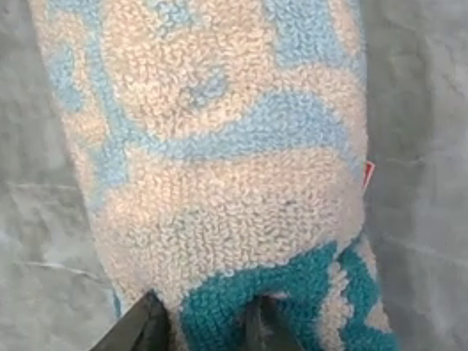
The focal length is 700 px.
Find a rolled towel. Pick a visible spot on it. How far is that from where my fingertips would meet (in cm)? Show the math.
Where the fingertips would meet: pixel (207, 309), depth ≈ 14.9 cm
Rolled towel: pixel (202, 85), depth ≈ 12.0 cm
Forward = object depth - fingertip depth = 12.0 - 14.9 = -2.9 cm
Right of the fingertips ≈ 0.0 cm
Down from the fingertips ≈ -4.2 cm
Distance = sqrt(forward^2 + right^2 + down^2) = sqrt((-2.9)^2 + 0.0^2 + (-4.2)^2) = 5.1 cm
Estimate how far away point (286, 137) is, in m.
0.124
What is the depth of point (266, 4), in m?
0.119
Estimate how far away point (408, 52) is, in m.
0.162
